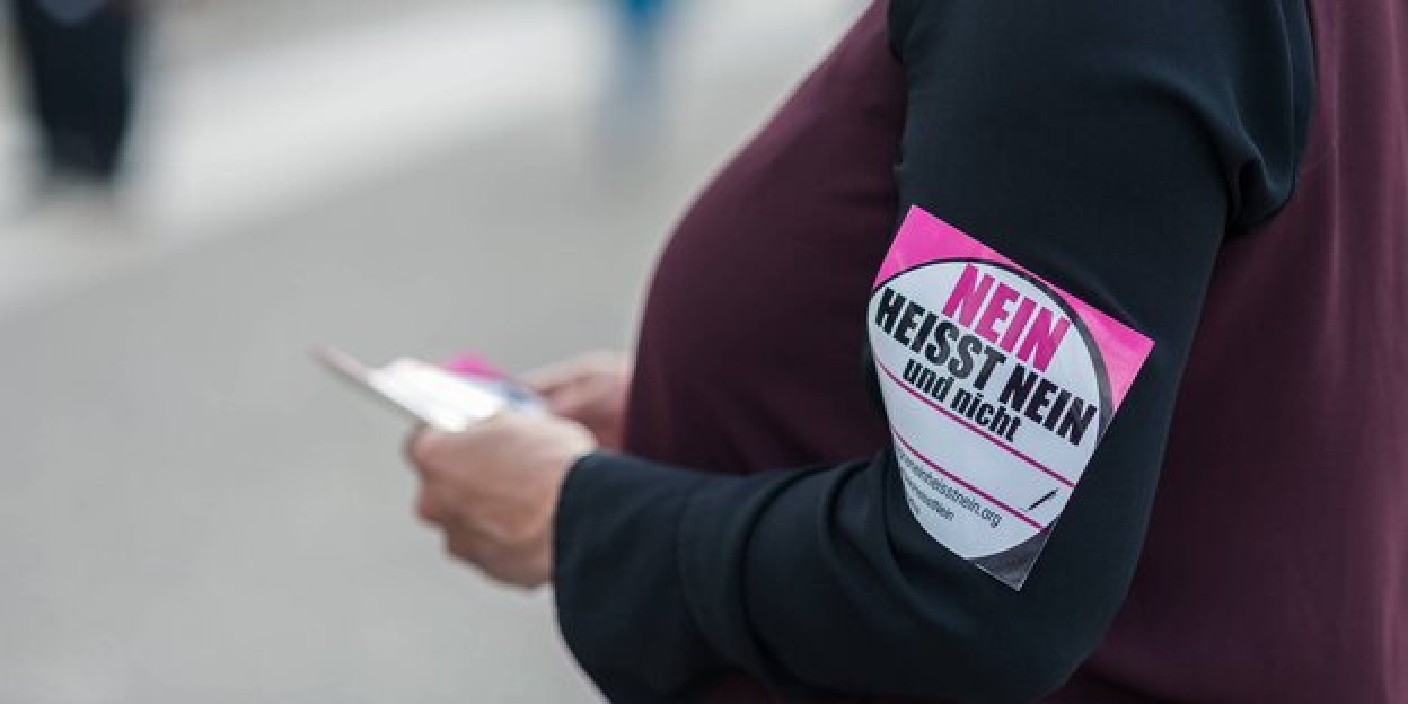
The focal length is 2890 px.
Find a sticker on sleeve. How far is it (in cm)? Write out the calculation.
Location: (991, 393)
Edge pixels: (951, 226), (1023, 583)
Span in the image = sqrt((1023 - 951)^2 + (583 - 226)^2) = 364 px
Physical span ≈ 13.0 cm
Depth = focal length * physical span / span in the image = 2890 * 13.0 / 364 = 103.2 cm
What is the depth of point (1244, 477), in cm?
106.9
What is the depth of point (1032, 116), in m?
0.992
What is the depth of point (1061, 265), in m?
1.002
